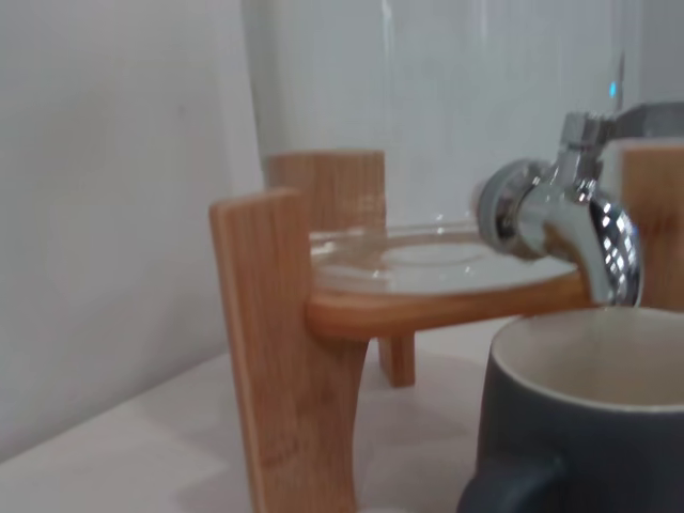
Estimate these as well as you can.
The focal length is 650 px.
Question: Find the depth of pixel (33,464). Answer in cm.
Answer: about 34.6 cm

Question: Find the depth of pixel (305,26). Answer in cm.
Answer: about 22.9 cm

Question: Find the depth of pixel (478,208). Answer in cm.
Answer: about 22.1 cm

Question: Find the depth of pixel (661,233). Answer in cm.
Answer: about 25.9 cm

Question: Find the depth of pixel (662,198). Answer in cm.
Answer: about 25.6 cm

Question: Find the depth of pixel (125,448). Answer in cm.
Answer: about 35.3 cm

